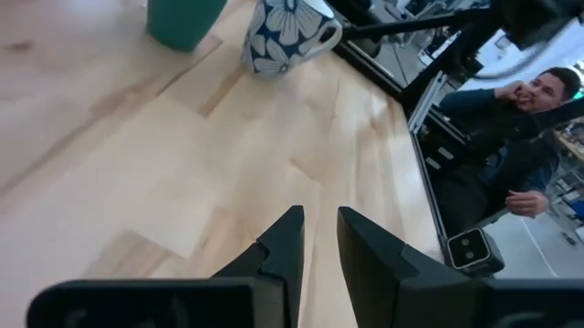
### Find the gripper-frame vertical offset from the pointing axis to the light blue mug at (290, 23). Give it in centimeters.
up 9.4

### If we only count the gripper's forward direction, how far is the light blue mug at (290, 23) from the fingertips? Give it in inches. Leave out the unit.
10.3

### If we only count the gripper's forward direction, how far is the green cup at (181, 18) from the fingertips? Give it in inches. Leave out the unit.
8.5

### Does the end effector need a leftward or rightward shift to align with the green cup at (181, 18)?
left

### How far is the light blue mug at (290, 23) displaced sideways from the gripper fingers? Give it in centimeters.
left 1.5

